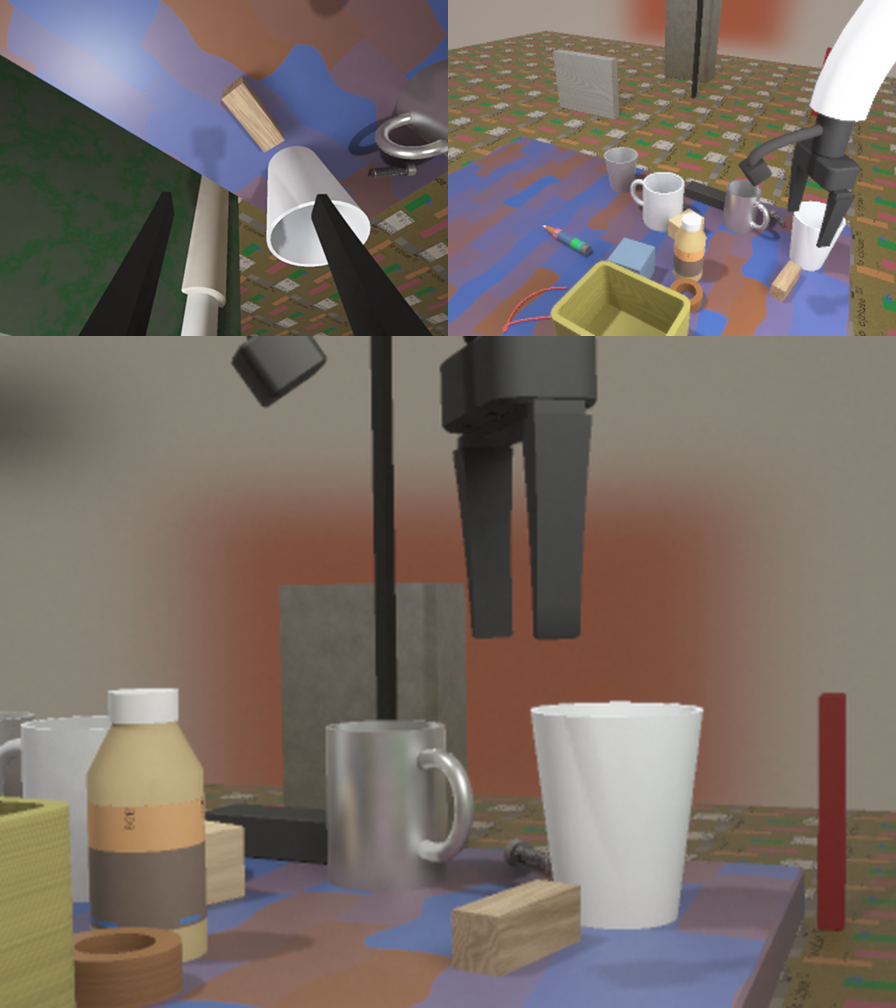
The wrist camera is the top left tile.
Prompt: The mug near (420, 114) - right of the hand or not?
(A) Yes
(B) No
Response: A

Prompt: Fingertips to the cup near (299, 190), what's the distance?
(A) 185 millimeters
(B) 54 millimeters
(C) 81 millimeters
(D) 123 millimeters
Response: C

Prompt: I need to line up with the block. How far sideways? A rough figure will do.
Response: 14 millimeters to the right

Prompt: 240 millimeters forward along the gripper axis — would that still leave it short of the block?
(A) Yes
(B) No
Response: B

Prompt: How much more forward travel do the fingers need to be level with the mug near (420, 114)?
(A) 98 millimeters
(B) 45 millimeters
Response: A

